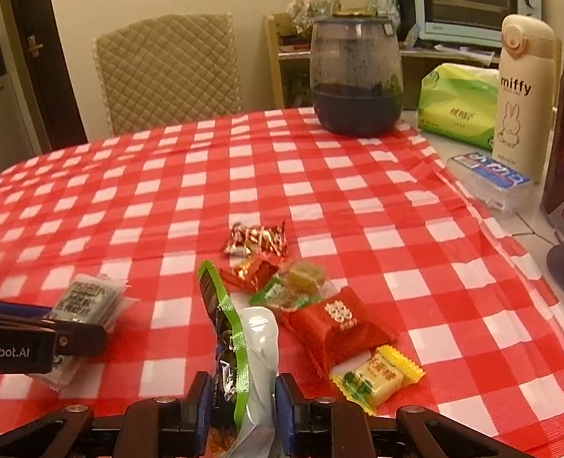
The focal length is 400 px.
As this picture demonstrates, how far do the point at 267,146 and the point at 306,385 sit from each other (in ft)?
1.169

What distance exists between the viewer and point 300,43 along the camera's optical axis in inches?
44.52

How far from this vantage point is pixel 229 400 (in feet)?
0.384

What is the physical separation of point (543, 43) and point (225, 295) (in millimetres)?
411

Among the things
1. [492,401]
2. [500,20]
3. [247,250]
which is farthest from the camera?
[500,20]

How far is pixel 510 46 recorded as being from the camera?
0.342m

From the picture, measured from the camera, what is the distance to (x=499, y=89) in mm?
390

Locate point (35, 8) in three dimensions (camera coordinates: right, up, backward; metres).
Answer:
(-1.871, 1.867, -2.409)

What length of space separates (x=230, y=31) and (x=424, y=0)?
57.9 centimetres

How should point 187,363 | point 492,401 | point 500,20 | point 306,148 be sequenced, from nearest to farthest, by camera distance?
1. point 492,401
2. point 187,363
3. point 306,148
4. point 500,20

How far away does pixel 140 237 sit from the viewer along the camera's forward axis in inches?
13.81

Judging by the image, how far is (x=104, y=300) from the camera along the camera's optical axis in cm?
23.0

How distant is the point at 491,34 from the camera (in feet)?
3.341

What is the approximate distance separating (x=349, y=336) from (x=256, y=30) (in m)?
1.312

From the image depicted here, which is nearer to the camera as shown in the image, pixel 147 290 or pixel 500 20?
pixel 147 290

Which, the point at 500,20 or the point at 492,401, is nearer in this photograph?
the point at 492,401

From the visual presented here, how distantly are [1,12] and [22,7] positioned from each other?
19.8 centimetres

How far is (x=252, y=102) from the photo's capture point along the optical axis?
55.29 inches

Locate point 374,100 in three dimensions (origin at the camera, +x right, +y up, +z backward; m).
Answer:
(0.120, 0.168, -0.493)

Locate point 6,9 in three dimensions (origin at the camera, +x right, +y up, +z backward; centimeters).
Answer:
(-208.3, 186.5, -227.3)

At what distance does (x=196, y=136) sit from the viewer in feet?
1.940

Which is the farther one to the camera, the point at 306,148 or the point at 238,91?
the point at 238,91

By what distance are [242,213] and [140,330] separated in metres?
0.155
